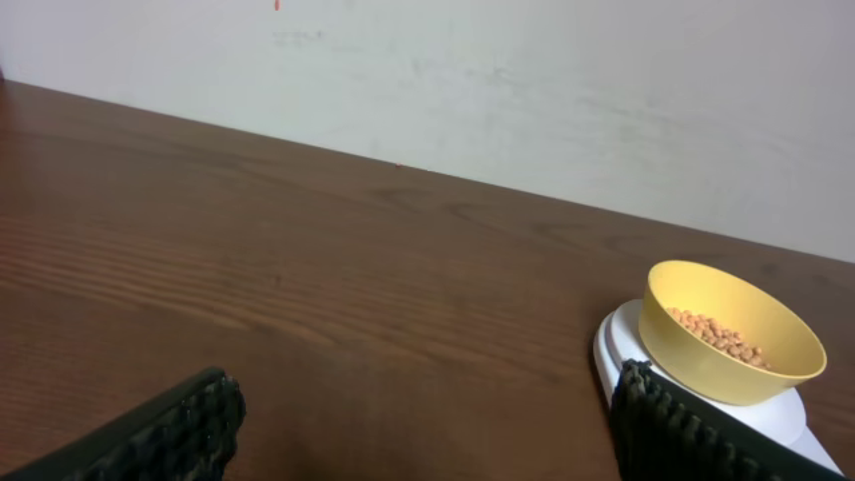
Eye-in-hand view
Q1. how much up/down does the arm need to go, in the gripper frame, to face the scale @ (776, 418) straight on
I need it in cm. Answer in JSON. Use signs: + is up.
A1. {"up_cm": -16}

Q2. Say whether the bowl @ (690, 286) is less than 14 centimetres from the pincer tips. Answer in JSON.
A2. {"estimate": false}

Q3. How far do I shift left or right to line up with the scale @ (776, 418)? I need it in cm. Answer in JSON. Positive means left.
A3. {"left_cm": -24}

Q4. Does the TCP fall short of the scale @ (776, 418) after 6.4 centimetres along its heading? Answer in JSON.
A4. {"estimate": true}

